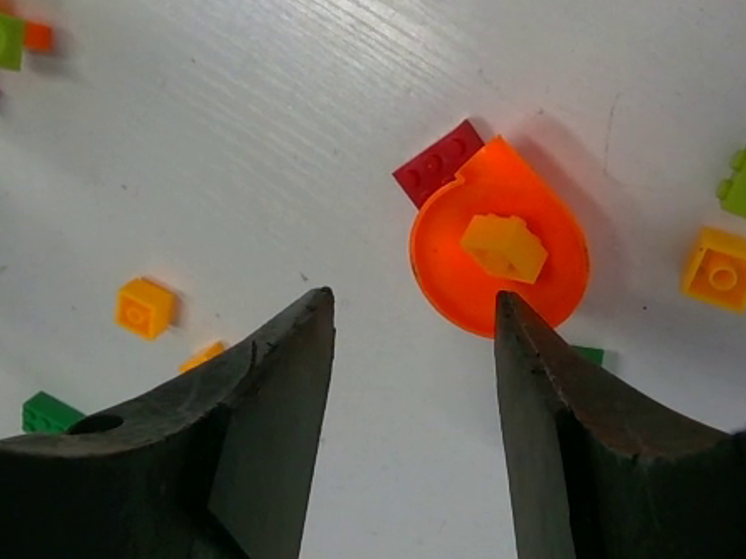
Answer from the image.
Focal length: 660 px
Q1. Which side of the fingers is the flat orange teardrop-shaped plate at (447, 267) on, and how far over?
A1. 0.3 inches right.

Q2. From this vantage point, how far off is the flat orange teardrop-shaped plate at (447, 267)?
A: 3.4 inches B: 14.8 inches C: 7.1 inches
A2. C

